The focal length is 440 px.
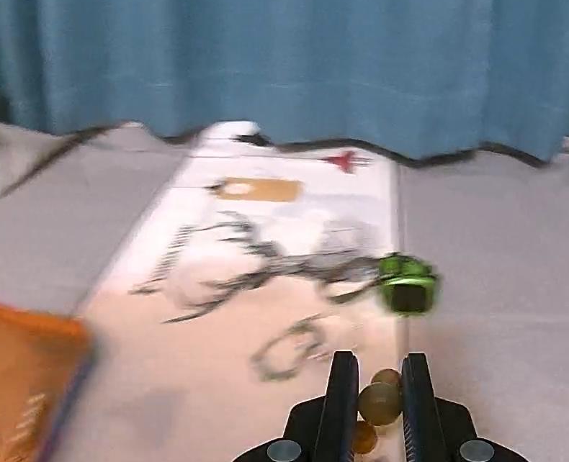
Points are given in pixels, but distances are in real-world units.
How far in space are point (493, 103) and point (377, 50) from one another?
0.191 meters

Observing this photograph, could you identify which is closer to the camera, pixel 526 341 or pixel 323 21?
pixel 526 341

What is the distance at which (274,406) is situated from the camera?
321mm

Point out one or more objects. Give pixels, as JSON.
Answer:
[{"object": "amber bead bracelet", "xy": [379, 401]}]

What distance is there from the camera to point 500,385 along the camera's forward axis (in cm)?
31.1

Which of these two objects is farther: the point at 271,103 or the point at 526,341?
the point at 271,103

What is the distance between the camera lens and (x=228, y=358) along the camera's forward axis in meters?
0.364

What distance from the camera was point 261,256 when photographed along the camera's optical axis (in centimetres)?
47.8

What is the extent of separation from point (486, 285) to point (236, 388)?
0.865 ft

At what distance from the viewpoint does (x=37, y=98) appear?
73.2cm

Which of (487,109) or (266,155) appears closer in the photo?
(487,109)

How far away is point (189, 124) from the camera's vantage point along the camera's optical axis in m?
0.722

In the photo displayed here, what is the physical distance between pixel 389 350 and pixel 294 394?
90 millimetres

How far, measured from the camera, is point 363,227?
1.676 ft

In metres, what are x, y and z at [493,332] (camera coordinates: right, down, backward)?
(0.185, 0.092, -0.359)

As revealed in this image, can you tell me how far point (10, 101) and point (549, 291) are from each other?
3.009 ft

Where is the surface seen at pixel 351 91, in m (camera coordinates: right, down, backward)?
(0.091, -0.200, -0.610)

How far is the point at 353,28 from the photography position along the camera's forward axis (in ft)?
1.831
